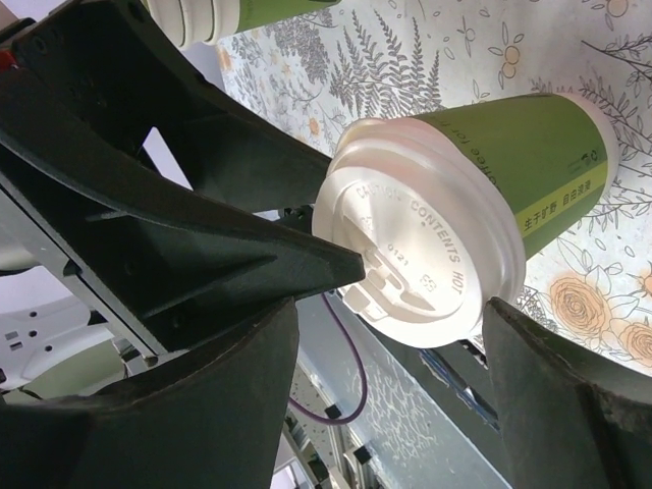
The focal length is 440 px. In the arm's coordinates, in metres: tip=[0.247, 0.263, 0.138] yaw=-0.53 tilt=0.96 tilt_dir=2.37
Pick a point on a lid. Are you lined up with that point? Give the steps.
Lid: at (404, 213)
Going straight down, the gripper lands at: (424, 285)
Error right in the picture: about -0.009 m
Error up in the picture: about 0.027 m
Picture right, in the arm's axes = (cos(yaw), sin(yaw)) = (cos(-0.53), sin(-0.53)) = (0.863, -0.506)
Picture up, in the arm's axes = (-sin(yaw), cos(yaw)) = (0.506, 0.863)
Move = error right * picture right + error up * picture up = -0.009 * (0.863, -0.506) + 0.027 * (0.506, 0.863) = (0.006, 0.028) m
Goal = tip + move = (0.247, 0.263) + (0.006, 0.028) = (0.253, 0.291) m
Distance to move = sqrt(0.006^2 + 0.028^2) = 0.029 m
Lined up (within 0.02 m)? 0.029 >= 0.02, so no
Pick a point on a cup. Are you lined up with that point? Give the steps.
Cup: at (458, 185)
Going straight down, the gripper lands at: (424, 285)
Error right in the picture: about 0.004 m
Error up in the picture: about 0.039 m
Picture right, in the arm's axes = (cos(yaw), sin(yaw)) = (cos(-0.53), sin(-0.53)) = (0.863, -0.506)
Picture up, in the arm's axes = (-sin(yaw), cos(yaw)) = (0.506, 0.863)
Move = error right * picture right + error up * picture up = 0.004 * (0.863, -0.506) + 0.039 * (0.506, 0.863) = (0.023, 0.032) m
Goal = tip + move = (0.247, 0.263) + (0.023, 0.032) = (0.270, 0.295) m
Distance to move = sqrt(0.023^2 + 0.032^2) = 0.039 m
Lined up (within 0.02 m)? 0.039 >= 0.02, so no
